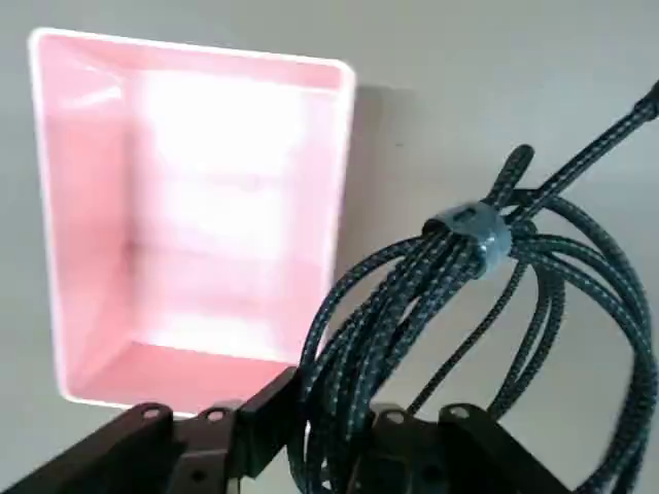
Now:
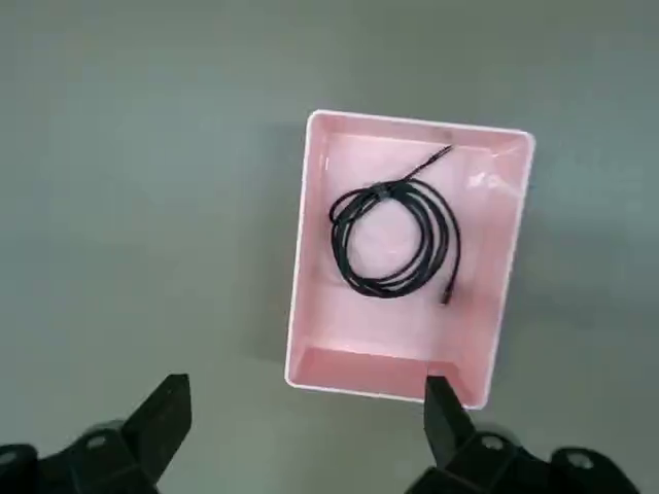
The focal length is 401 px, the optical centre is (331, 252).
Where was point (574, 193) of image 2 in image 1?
[472, 157]
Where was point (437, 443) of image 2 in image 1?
on the gripper
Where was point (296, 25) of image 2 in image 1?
out of view
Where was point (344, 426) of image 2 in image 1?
hidden
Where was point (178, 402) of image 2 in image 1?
on the gripper
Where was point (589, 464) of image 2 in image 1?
on the gripper
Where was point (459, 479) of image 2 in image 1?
on the gripper
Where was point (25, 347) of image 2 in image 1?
out of view
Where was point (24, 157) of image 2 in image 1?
out of view
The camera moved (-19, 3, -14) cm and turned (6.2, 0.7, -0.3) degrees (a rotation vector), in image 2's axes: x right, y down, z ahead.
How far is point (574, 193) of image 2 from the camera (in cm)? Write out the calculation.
Same point in image 1: (472, 157)
Lens distortion: small
Without the rotation = (472, 157) rotated by (-6.2, -0.7, 0.3) degrees = (464, 203)
Parallax in x = 464 - 574 = -110 px
Pixels from centre = 464 - 331 = 133 px
Depth = (focal length * move right - pixels from centre * move ahead) / parallax = (401 * (-19) - 133 * (-14)) / (-110) = (-7619 - (-1862)) / (-110) = -5757 / (-110) = 52.3 cm
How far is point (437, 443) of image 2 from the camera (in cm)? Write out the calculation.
Same point in image 1: it moves with the camera, so can't triangulate
Estimated depth: about 12.2 cm
